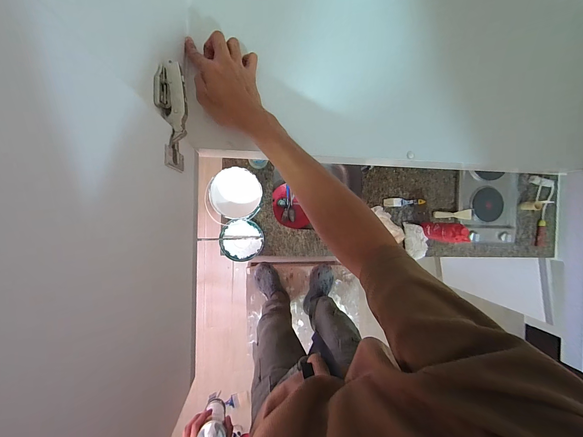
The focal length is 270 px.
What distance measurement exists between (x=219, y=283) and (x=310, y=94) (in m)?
1.681

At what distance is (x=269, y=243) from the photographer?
1.097 meters

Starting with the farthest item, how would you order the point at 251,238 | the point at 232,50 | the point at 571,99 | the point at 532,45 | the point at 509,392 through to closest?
the point at 251,238 → the point at 532,45 → the point at 571,99 → the point at 232,50 → the point at 509,392

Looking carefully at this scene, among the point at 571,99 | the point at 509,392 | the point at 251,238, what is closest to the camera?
the point at 509,392

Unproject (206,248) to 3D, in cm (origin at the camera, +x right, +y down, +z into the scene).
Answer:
(-61.8, 21.5, 193.7)

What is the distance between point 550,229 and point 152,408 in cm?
148.1

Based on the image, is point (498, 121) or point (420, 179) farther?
point (420, 179)

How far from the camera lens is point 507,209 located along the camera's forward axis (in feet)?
3.861

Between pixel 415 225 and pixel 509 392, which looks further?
pixel 415 225

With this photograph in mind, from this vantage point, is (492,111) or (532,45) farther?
(492,111)

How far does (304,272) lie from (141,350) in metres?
1.174

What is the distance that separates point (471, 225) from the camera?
1195 mm

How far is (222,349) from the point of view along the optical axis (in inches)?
78.65

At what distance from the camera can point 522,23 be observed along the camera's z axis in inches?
23.12

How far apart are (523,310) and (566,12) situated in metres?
1.518

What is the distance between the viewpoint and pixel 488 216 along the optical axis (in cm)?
117.8

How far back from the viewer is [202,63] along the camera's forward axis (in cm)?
36.7

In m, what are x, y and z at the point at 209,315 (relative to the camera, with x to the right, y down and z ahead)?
(-0.602, 0.714, 1.952)

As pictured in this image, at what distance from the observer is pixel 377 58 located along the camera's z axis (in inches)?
20.82

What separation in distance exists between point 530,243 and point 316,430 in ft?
4.427

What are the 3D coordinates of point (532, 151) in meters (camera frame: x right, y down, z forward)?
(0.542, -0.150, 0.599)

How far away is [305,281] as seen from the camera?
4.722 ft

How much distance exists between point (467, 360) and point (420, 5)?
539mm
